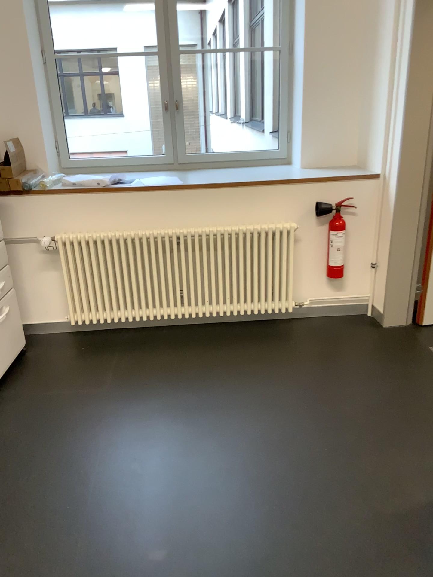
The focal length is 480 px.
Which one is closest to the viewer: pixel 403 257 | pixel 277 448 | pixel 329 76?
pixel 277 448

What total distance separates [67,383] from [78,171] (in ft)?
5.55

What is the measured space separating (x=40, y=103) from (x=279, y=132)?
1697 mm

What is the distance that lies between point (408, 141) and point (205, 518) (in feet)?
7.38

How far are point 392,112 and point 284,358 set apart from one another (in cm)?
157

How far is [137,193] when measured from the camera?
2.98m

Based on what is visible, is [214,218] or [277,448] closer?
[277,448]

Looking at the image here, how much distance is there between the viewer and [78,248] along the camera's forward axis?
2.94 m

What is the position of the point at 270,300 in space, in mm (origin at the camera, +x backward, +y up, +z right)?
(-3221, -119, 371)

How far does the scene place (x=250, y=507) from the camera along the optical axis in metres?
1.80

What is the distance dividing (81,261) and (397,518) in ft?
7.15

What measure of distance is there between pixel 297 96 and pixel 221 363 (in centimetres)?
188

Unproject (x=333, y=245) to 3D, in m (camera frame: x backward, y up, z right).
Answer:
(-3.17, 0.24, 0.78)

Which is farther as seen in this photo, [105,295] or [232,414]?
[105,295]

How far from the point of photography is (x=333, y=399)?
8.00 ft

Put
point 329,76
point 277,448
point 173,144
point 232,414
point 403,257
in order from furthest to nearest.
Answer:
point 173,144 → point 329,76 → point 403,257 → point 232,414 → point 277,448

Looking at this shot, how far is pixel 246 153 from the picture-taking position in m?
3.65

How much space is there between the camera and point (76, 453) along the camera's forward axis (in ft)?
6.94

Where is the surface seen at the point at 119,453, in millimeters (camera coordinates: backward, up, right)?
(-2109, -755, -424)

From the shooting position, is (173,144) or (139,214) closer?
(139,214)

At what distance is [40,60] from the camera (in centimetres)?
331

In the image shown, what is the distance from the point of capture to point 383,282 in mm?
3082

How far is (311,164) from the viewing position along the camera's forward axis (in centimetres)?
342
